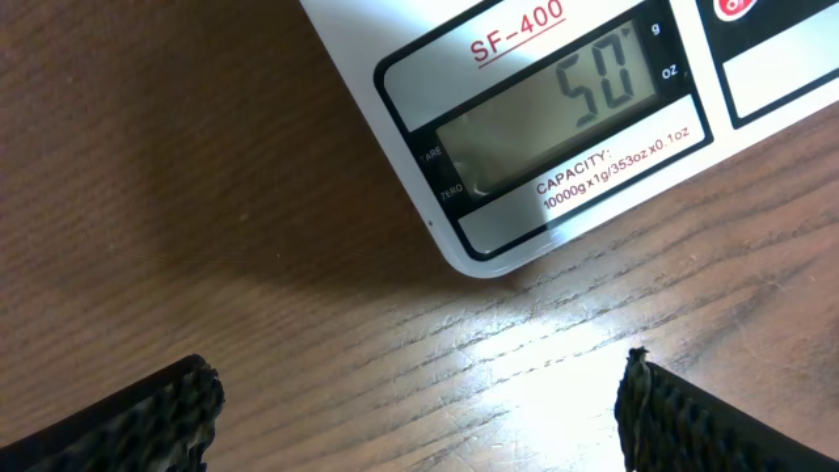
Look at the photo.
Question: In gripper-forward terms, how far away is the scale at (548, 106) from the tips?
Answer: approximately 3.5 centimeters

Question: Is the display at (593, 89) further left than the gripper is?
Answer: no

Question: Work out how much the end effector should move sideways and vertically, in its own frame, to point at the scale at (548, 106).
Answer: right by 3.2 centimeters and up by 5.5 centimeters

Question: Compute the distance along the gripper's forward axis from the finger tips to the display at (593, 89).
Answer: approximately 3.6 centimeters

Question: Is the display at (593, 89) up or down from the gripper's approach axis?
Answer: up

